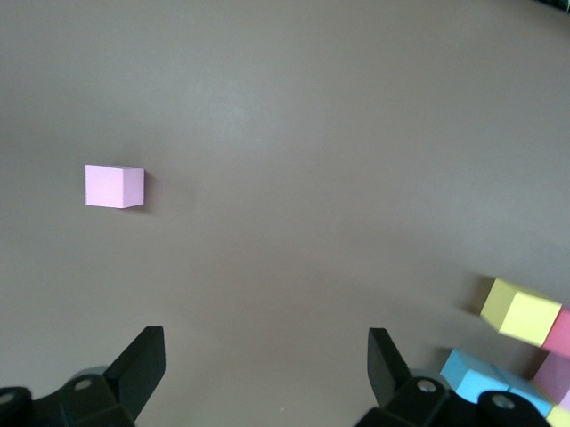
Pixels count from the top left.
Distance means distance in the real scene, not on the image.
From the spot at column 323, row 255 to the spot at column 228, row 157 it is 21.8 cm.
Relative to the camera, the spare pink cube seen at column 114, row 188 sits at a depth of 51.2 cm.
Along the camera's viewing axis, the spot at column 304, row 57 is 51.4 cm out.
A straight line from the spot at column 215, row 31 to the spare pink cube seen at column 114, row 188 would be 28.2 cm long.
